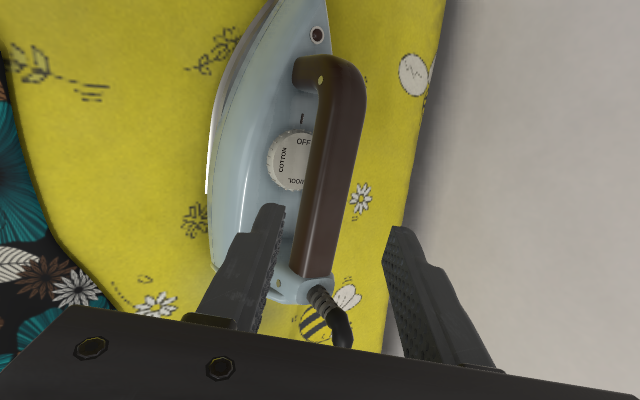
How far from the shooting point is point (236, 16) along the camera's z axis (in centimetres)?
27.3

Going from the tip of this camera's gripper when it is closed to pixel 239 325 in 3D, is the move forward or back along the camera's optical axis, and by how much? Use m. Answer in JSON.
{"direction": "back", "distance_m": 0.071}

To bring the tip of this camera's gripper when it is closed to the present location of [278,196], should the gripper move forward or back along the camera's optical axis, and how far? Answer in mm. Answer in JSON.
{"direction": "forward", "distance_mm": 124}

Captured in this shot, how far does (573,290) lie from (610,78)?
0.19 meters

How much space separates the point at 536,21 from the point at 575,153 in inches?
5.25

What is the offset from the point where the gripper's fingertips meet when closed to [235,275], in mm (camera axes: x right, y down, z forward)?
(-31, 6, -56)

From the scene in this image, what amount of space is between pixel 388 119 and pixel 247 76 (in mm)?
183

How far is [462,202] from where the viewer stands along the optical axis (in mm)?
412

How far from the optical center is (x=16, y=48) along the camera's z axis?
21.4cm

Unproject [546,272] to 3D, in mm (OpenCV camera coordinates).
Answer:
(227, 73, 336)

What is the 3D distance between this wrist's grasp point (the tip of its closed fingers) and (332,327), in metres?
0.09

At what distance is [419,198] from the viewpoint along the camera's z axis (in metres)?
0.47

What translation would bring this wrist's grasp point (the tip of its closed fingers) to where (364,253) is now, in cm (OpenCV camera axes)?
(5.0, 5.3, 27.7)

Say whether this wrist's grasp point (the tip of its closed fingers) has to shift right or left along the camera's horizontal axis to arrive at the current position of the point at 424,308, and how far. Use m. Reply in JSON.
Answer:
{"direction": "right", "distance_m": 0.024}

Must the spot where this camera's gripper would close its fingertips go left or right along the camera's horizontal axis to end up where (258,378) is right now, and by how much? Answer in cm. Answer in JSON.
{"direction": "left", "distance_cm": 1.7}

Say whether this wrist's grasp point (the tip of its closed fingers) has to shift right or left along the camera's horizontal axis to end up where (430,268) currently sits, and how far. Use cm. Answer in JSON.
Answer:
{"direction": "right", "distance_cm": 3.2}

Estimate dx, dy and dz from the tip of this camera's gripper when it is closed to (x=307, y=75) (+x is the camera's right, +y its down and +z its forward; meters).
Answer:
(-0.015, -0.101, 0.079)

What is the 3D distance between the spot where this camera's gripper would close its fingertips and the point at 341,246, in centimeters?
25.7

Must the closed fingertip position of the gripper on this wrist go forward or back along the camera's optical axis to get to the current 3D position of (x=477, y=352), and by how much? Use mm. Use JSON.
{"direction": "back", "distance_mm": 66}

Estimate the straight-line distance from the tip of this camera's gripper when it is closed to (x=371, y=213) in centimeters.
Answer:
26.9
